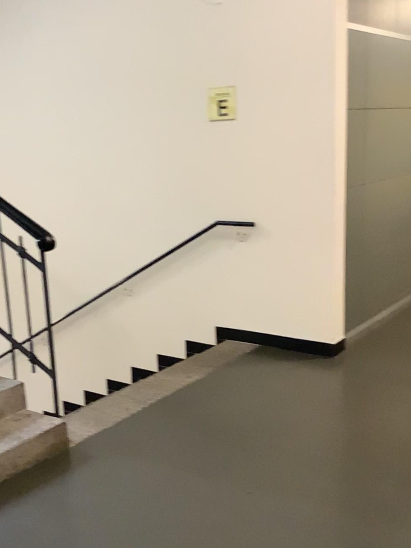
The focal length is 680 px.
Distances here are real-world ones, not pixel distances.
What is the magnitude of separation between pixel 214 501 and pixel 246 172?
248cm

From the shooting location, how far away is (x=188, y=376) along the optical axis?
13.9ft

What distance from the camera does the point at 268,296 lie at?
4.75 m

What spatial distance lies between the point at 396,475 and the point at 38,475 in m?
1.60

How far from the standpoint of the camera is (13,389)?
3.52m

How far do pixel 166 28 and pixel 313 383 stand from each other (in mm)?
2643

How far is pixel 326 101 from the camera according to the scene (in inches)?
167

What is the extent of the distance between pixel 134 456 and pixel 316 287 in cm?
187

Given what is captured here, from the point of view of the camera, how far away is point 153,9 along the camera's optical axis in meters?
4.87

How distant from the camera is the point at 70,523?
2.64 meters

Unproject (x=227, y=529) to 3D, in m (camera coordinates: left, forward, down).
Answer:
(-0.08, 2.57, 0.99)

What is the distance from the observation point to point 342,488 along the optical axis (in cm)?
285

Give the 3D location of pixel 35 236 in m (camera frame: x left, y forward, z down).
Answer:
(0.81, 3.24, -0.18)

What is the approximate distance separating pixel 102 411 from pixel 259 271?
160 centimetres

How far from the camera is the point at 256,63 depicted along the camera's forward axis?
444 cm

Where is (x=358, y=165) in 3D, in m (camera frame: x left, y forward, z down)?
(-1.10, 4.95, -0.77)

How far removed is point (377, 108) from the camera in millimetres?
5080
